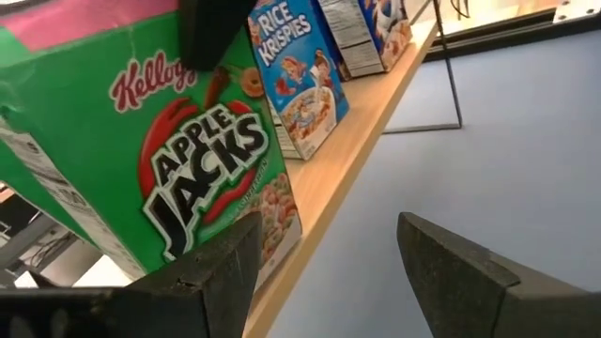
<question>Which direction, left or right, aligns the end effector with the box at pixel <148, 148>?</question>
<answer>left</answer>
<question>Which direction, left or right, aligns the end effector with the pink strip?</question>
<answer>left</answer>
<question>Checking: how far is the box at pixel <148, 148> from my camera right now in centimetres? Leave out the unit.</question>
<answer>9.5</answer>
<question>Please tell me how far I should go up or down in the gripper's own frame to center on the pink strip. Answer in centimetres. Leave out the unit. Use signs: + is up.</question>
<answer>6.5</answer>
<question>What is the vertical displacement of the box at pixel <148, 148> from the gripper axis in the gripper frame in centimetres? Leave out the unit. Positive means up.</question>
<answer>3.0</answer>
